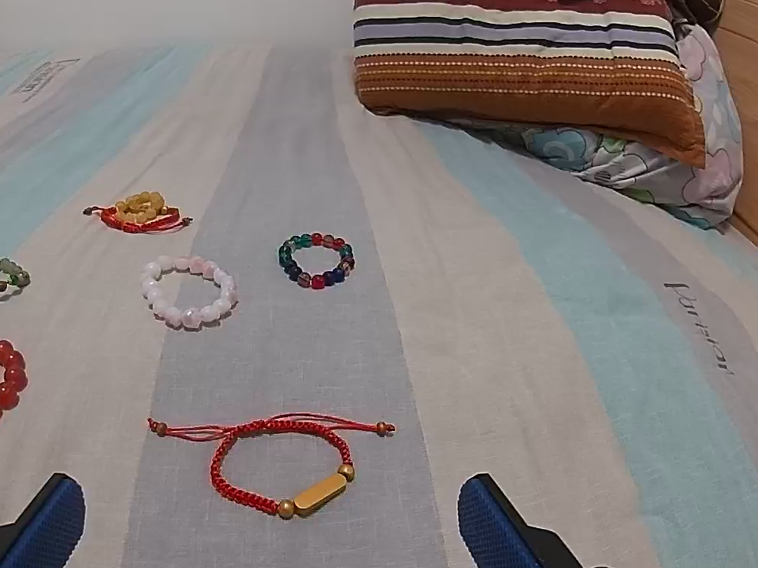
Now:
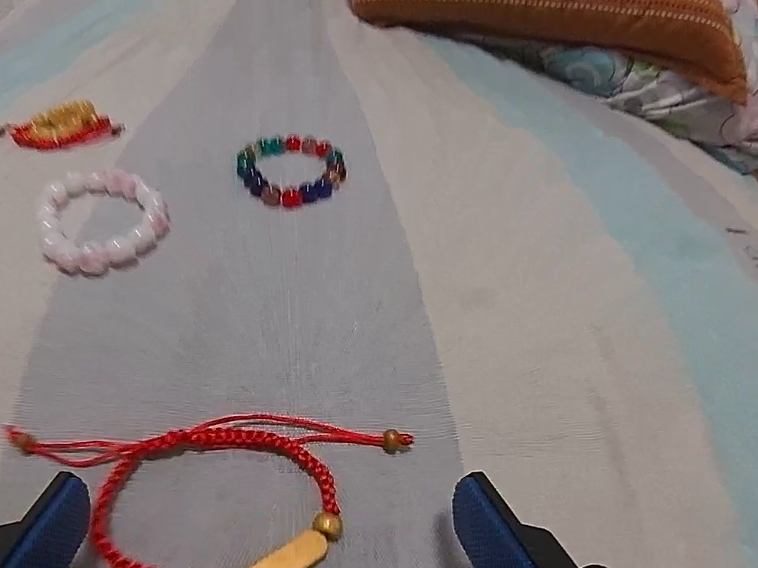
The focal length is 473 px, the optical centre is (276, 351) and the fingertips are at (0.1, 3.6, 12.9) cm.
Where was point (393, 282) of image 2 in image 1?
[384, 338]
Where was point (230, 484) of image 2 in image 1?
[289, 450]
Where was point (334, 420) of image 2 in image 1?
[348, 417]
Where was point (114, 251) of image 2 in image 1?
[206, 315]
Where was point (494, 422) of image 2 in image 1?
[445, 423]
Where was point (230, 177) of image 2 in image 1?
[274, 265]
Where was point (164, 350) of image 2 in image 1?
[244, 376]
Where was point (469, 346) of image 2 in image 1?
[431, 378]
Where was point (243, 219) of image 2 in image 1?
[286, 295]
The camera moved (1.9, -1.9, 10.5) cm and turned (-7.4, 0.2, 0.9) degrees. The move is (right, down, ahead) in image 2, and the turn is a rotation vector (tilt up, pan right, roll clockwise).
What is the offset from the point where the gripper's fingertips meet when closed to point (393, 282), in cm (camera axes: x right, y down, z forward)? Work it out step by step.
In image 1: (384, 338)
Lens distortion: too large to triangulate
Estimated depth ≈ 18.7 cm
Right of the camera ≈ 4.8 cm
Down from the camera ≈ -2.8 cm
From the fingertips = (right, down, depth) − fingertips = (4.8, -2.8, 18.7) − (0.1, 3.6, 12.9) = (4.7, -6.4, 5.8) cm
Would closing now pinch that exact spot? no
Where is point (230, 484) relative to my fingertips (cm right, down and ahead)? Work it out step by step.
In image 1: (289, 450)
Lens distortion: small
With the camera's turn undone = (289, 450) rotated by (7.4, -0.2, -0.9) degrees = (288, 387)
Shift in y = 387 − 484 = -97 px
Pixels from centre = 387 − 351 = 36 px
Depth = (focal length × move down − pixels from centre × move ahead) ÷ shift = (473 × (-1.9) − 36 × 10.5) ÷ (-97) = (-898.7 − 378) ÷ (-97) = -1276.7 ÷ (-97) = 13.2 cm
Right of the camera = (x − centre x) × depth ÷ focal length = (230 − 276) × 13.2 ÷ 473 = -1.3 cm
Down from the camera = (y − centre y) × depth ÷ focal length = (484 − 351) × 13.2 ÷ 473 = 3.7 cm
From the fingertips = (right, down, depth) − fingertips = (-1.3, 3.7, 13.2) − (0.1, 3.6, 12.9) = (-1.4, 0.1, 0.3) cm
Would closing now pinch that exact spot? yes
